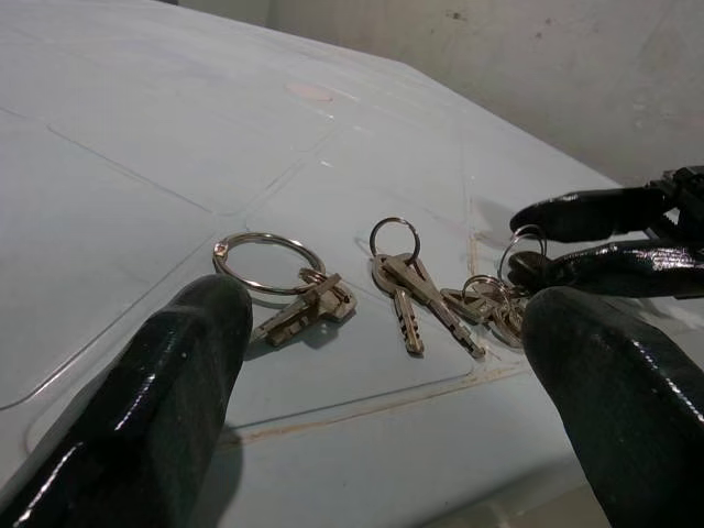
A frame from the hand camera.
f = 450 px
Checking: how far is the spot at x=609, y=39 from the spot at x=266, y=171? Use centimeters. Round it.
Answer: 83 cm
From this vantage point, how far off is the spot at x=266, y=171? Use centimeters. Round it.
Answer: 25 cm
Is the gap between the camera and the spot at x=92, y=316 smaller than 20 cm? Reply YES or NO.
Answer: YES
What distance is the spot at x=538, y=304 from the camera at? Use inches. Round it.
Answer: 4 in
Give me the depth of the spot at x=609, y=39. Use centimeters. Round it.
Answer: 81 cm
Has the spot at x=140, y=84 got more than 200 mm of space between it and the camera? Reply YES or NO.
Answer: YES
